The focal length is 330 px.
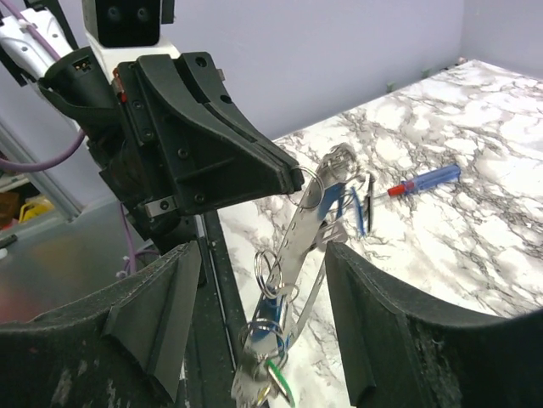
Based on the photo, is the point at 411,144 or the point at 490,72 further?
the point at 490,72

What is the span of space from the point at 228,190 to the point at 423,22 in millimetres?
820

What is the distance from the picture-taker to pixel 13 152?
65.3cm

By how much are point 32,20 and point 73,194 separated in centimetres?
49.0

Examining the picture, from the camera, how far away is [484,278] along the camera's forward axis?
403 millimetres

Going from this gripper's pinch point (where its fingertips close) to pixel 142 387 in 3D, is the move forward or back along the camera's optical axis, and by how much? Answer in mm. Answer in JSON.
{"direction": "back", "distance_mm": 61}

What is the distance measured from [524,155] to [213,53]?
0.601 metres

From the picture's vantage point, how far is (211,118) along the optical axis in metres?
0.189

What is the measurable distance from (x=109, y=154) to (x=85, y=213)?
1.849 feet

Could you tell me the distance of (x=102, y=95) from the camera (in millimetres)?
253

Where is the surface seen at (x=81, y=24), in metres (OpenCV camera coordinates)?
(-0.337, -0.319, 0.576)

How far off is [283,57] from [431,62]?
1.322 feet

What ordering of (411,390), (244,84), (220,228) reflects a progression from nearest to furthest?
1. (411,390)
2. (220,228)
3. (244,84)

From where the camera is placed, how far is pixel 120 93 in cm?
20.2

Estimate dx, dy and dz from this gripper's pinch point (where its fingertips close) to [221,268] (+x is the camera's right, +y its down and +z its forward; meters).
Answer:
(-0.079, 0.080, 0.390)

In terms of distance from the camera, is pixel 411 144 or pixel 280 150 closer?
pixel 280 150

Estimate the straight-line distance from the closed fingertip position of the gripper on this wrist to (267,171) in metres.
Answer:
0.041

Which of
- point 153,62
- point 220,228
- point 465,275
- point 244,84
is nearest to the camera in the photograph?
point 153,62

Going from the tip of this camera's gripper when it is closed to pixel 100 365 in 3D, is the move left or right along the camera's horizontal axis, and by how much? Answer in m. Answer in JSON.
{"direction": "left", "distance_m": 0.029}

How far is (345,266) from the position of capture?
0.364 ft

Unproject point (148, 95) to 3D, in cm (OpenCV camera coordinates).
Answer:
(-7.6, -6.7, 20.0)

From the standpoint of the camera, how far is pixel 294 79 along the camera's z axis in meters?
0.769

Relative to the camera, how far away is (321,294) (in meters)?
0.451

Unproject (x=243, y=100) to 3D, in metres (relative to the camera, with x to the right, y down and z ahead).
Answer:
(-0.069, -0.243, 0.764)

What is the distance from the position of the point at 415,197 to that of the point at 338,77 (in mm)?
405

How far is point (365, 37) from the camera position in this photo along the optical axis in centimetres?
76.1

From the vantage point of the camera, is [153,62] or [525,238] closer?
[153,62]
